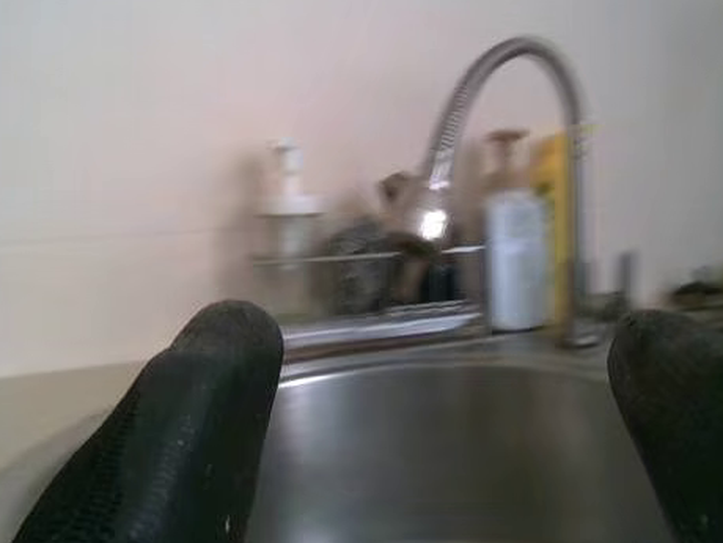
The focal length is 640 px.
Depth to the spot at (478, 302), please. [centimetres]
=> 57.7 centimeters
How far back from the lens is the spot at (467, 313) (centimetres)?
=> 56.6 centimeters
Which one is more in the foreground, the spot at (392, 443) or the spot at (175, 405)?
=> The spot at (175, 405)
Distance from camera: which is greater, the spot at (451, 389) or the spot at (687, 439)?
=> The spot at (451, 389)
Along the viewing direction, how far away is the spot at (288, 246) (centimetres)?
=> 53.8 centimeters
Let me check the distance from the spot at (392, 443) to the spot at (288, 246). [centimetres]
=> 18.0 centimeters
